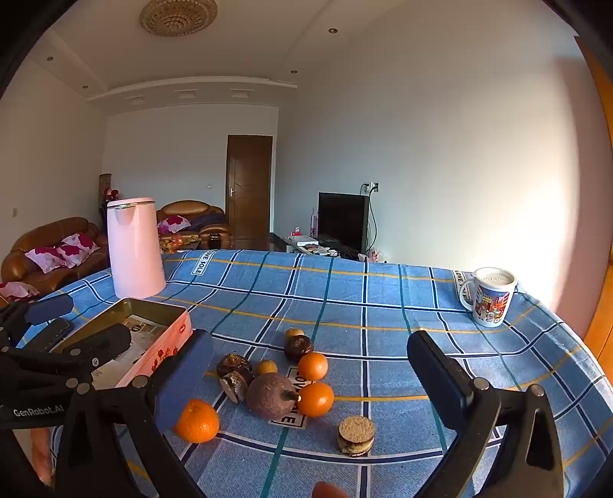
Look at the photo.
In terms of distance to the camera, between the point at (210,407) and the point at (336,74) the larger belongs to the point at (336,74).
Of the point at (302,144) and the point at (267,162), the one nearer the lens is the point at (302,144).
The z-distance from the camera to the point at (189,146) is 352 centimetres.
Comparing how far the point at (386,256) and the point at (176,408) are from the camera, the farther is the point at (386,256).
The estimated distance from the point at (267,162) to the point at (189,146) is 158 centimetres.
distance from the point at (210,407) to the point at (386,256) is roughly 170 centimetres
